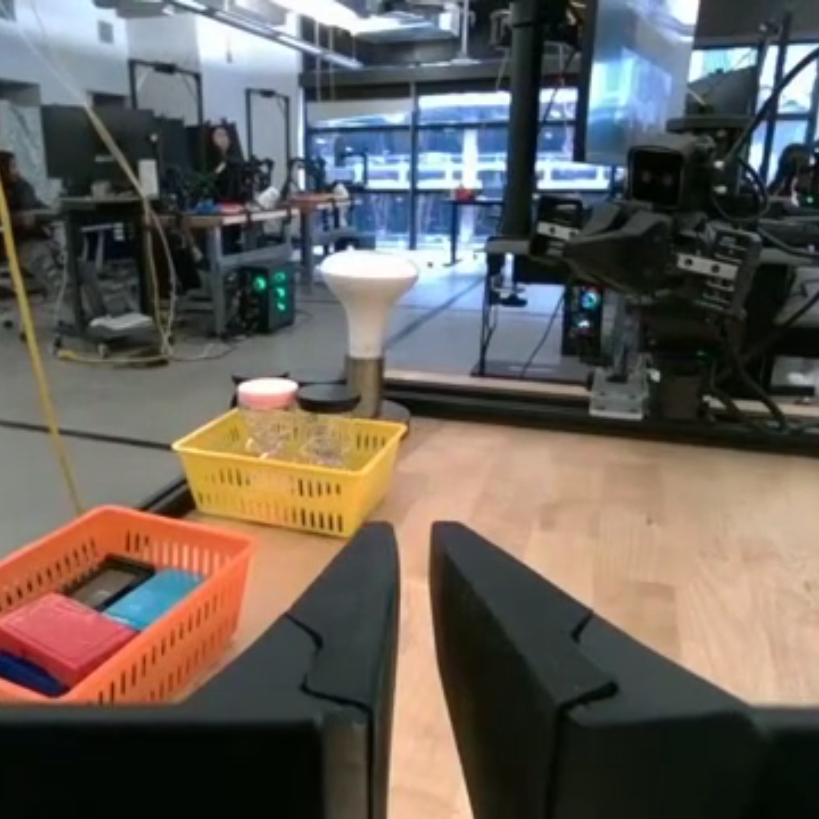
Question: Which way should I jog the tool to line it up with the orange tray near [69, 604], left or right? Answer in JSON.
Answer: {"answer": "left"}

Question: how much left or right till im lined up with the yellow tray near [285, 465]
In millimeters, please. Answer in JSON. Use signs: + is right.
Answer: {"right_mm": -49}

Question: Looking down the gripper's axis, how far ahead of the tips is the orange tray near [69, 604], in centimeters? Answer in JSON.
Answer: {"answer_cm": 20.7}

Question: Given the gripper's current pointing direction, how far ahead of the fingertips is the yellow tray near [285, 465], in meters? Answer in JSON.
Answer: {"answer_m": 0.380}

